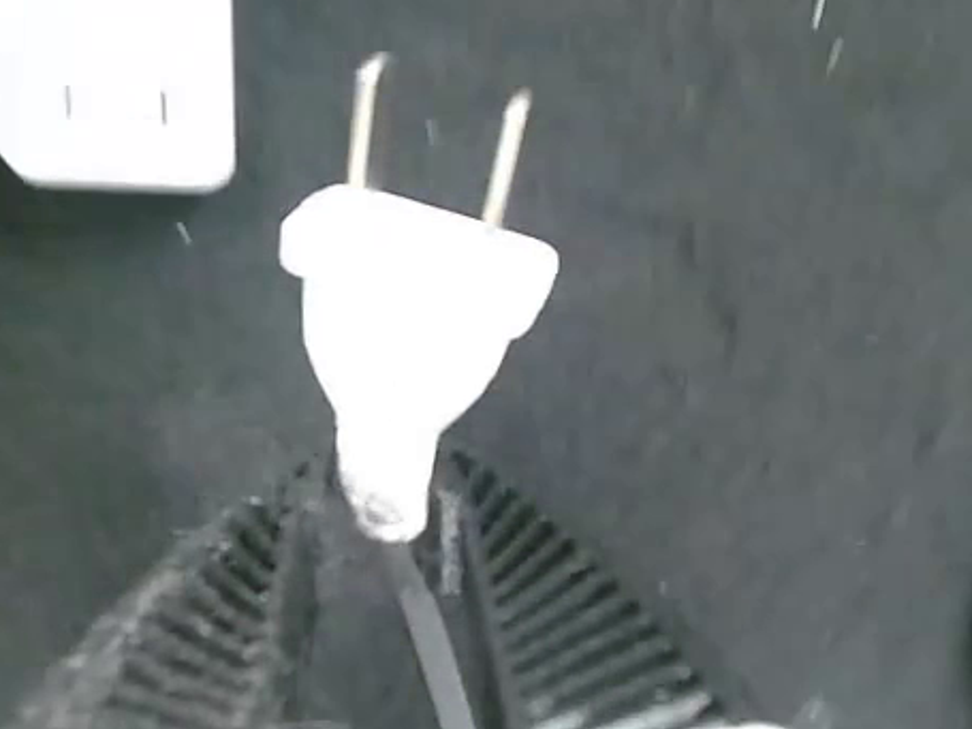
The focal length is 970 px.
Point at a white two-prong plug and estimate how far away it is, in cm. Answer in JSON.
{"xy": [417, 293], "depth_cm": 11.2}
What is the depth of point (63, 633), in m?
0.155
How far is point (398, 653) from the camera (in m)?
0.176
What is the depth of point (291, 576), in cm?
10.4
